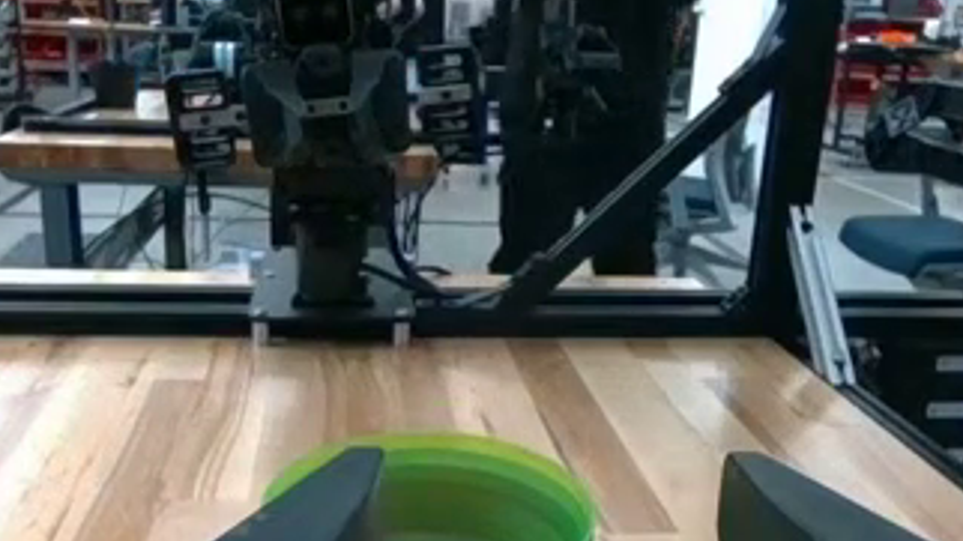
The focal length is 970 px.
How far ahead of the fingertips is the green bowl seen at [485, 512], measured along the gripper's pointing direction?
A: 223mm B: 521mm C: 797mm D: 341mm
A
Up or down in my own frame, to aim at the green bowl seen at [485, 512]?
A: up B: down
B
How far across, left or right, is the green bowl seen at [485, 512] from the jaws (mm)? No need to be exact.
Left 10mm.
